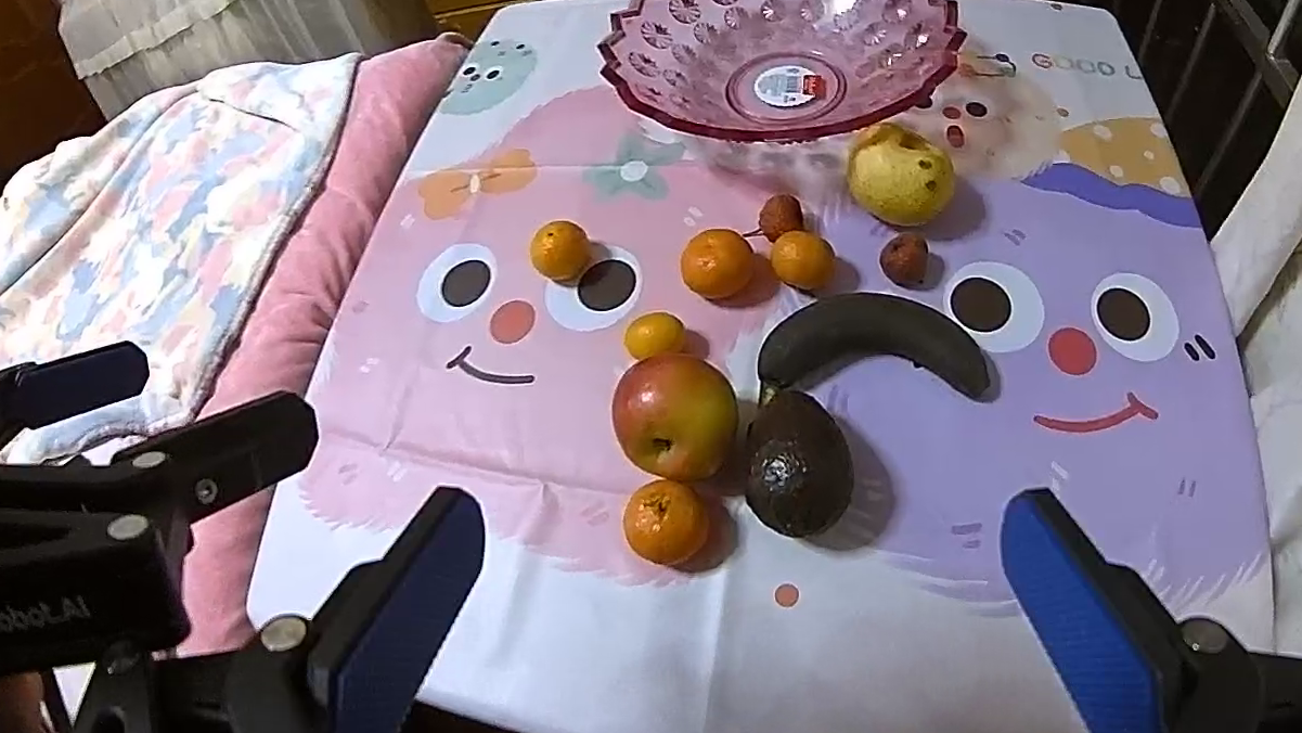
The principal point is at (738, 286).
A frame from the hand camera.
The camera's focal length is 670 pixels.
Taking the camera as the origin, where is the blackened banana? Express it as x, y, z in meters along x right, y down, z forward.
(0.077, 0.022, 0.379)
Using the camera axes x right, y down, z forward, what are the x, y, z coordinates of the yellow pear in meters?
(0.097, -0.080, 0.395)
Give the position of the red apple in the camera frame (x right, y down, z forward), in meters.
(-0.033, 0.055, 0.325)
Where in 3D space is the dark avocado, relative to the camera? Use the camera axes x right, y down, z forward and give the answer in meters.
(0.026, 0.076, 0.315)
